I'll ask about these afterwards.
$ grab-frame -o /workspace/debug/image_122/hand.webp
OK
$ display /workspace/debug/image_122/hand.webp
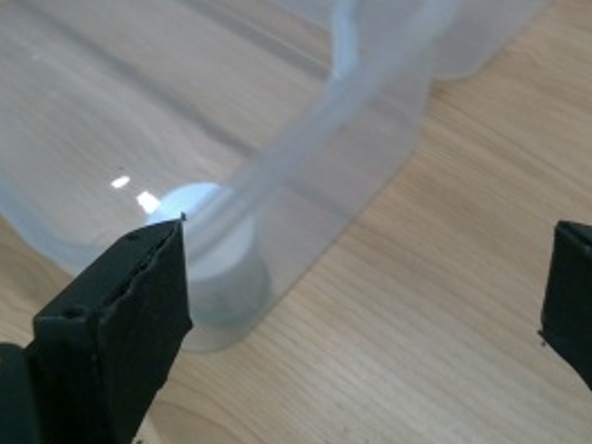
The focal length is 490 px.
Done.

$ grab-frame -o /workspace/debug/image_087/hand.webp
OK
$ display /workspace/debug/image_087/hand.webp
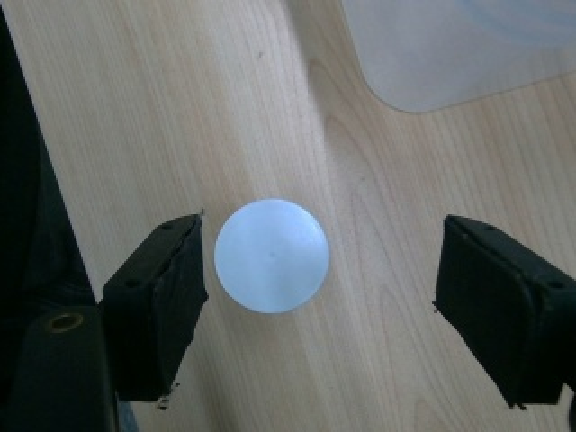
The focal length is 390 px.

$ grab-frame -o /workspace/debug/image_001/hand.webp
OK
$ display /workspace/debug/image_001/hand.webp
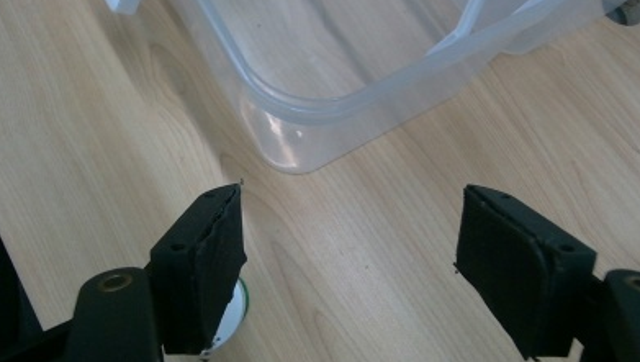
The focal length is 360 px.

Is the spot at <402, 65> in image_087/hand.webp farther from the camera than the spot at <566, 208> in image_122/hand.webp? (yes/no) no
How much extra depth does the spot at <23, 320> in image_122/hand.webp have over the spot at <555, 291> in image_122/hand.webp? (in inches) 5.5
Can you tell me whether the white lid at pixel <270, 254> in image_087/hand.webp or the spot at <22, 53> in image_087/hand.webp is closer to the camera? white lid at pixel <270, 254> in image_087/hand.webp
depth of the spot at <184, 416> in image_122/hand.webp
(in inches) 7.9
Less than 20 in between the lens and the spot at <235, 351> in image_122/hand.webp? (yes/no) yes
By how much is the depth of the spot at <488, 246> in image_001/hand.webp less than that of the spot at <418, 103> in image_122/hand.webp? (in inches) 5.6
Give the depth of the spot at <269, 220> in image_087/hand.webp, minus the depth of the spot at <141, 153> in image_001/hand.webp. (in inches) -3.7
